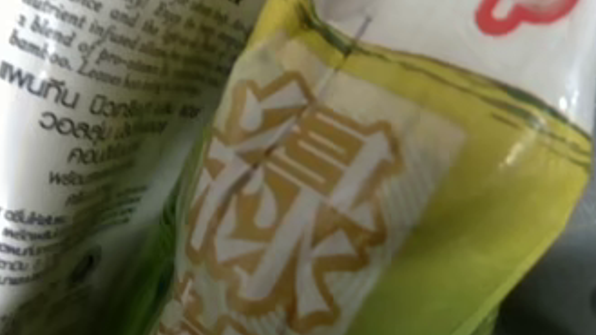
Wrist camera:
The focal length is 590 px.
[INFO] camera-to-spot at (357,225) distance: 5.7 centimeters
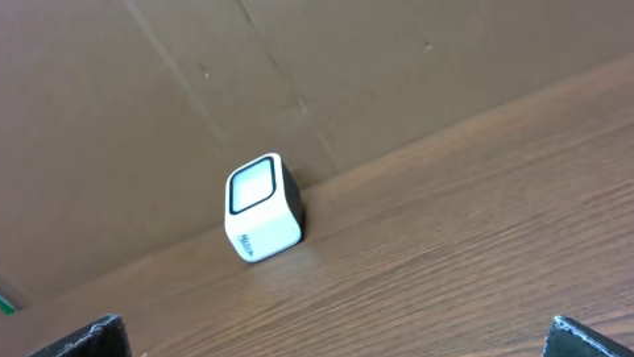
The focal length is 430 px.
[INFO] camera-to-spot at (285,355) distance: 38.4 centimeters
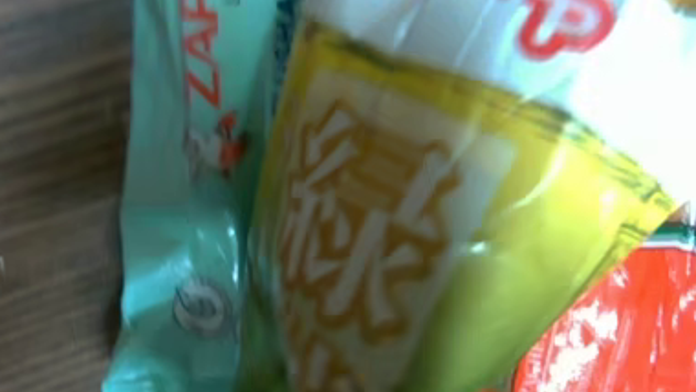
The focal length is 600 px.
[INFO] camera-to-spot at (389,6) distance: 7.5 centimeters
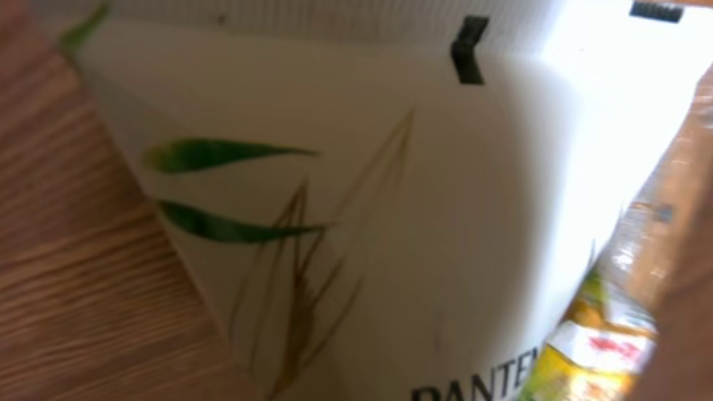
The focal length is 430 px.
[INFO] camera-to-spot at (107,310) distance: 23.1 centimeters
